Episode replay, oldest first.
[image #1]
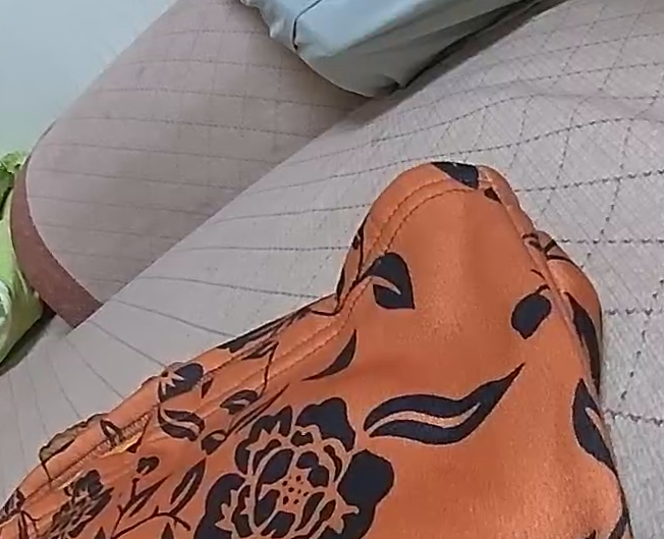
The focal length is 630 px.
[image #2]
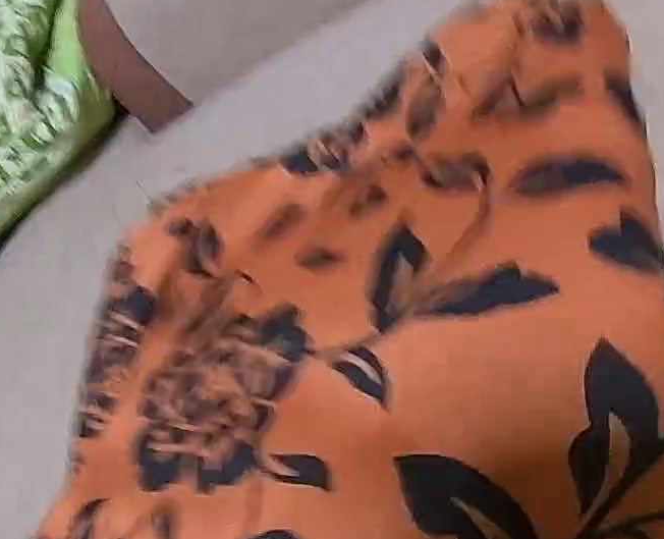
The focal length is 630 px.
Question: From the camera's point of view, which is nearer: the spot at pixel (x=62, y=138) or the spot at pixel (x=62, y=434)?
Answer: The spot at pixel (x=62, y=434).

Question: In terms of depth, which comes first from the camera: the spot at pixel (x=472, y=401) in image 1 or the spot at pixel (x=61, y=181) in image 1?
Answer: The spot at pixel (x=472, y=401) in image 1.

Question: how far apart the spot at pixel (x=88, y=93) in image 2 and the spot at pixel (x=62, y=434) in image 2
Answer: ~16.0 in.

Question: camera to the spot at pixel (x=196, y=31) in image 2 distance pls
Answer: ~22.0 in.

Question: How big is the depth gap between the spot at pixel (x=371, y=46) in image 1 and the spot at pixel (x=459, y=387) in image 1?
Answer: ~13.1 in.

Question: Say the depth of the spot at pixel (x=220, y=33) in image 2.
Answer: ~22.0 in.

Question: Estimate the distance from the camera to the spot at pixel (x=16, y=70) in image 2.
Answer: ~25.1 in.

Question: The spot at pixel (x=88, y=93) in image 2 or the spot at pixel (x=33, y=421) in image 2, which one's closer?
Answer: The spot at pixel (x=33, y=421) in image 2.

